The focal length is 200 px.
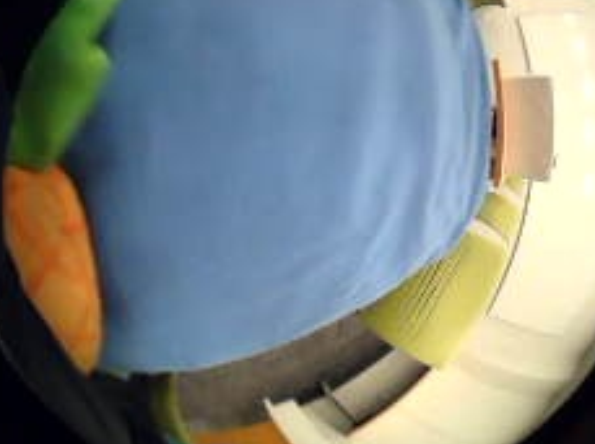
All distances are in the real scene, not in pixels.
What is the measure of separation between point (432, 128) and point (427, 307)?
697 millimetres

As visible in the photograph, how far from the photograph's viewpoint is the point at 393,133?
0.115m

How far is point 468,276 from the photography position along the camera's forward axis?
539mm

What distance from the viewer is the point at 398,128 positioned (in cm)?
11.6

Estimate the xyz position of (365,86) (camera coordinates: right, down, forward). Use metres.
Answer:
(0.040, -0.077, 0.092)

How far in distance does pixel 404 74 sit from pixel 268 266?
0.509 ft

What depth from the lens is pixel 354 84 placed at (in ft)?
0.291

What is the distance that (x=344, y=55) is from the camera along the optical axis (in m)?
0.079

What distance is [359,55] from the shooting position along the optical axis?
0.272 feet

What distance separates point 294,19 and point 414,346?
0.823m

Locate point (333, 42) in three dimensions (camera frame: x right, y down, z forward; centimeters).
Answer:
(1.9, -9.3, 7.4)

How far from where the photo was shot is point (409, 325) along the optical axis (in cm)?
61.3

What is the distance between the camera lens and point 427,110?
12.5 cm

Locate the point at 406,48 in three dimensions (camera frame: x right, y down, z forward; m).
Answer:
(0.082, -0.124, 0.094)

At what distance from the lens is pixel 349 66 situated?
0.083 metres
